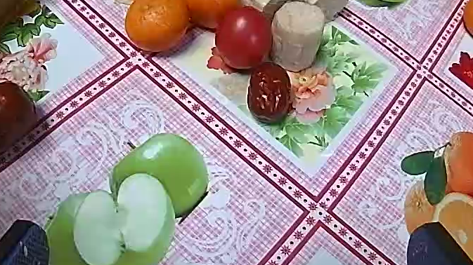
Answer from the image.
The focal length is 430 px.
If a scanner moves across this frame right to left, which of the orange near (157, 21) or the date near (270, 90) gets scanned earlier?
the date
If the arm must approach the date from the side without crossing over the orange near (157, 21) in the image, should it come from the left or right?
right
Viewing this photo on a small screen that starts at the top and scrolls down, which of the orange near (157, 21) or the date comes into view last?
the date
